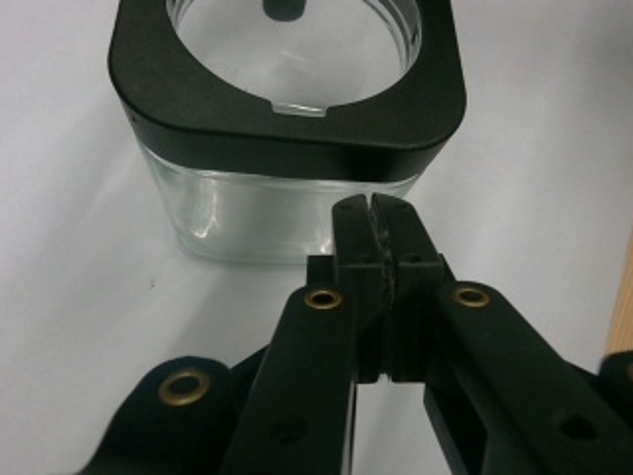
Query: Is the black square collar at column 285, row 109 at less than 11 cm from the camera? (Use "can't see it" if it's out of view.)
Result: yes
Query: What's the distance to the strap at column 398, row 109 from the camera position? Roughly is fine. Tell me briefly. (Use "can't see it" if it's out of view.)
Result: can't see it
